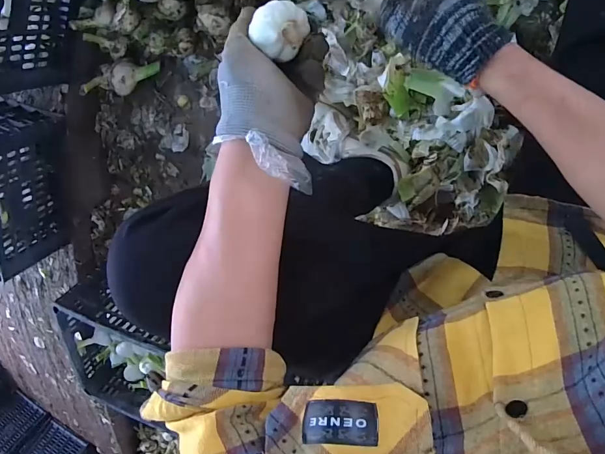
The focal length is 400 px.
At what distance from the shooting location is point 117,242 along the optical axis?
1.043ft

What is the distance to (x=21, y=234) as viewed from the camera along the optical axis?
69.1 centimetres

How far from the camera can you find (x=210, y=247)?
0.283 m

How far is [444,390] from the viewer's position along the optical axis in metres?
0.227

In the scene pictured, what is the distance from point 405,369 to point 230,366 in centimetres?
12.0

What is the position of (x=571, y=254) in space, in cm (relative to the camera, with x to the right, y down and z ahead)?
(23.4, 3.3, 29.7)

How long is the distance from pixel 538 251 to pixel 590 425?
0.628ft

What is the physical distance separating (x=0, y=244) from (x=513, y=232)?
2.738 ft

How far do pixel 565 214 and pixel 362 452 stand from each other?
288 mm

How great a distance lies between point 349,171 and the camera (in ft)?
1.594

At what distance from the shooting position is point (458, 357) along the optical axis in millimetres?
239

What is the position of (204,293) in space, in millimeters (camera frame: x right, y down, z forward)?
(-70, 48, 280)

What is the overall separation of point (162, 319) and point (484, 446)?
266mm

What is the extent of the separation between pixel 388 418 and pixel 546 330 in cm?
10.9

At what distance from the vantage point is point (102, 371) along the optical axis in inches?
35.66

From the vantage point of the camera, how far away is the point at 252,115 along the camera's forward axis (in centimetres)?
26.1

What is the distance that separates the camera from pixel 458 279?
1.077 ft

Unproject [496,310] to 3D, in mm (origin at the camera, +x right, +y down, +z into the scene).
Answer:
(126, 59, 241)
